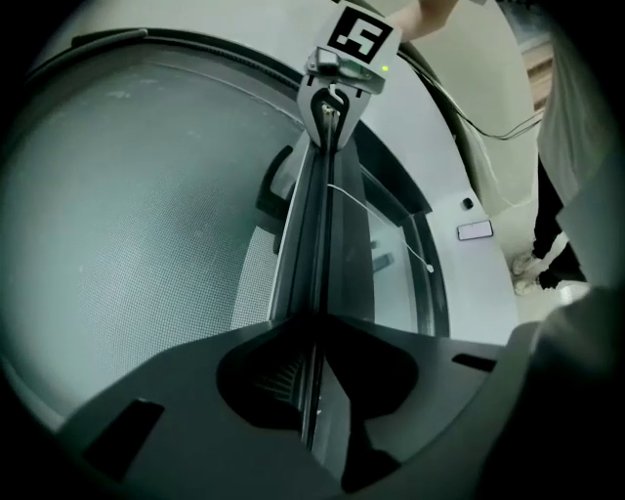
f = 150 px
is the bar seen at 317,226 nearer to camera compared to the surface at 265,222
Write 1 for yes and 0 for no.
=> 1
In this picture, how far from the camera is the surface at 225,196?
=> approx. 6.8 inches
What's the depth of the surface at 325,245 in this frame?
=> approx. 5.1 inches
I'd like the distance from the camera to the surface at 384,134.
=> approx. 17.0 inches
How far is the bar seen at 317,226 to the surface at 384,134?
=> approx. 22.0 inches
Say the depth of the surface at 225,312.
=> approx. 5.4 inches
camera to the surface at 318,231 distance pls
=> approx. 5.3 inches
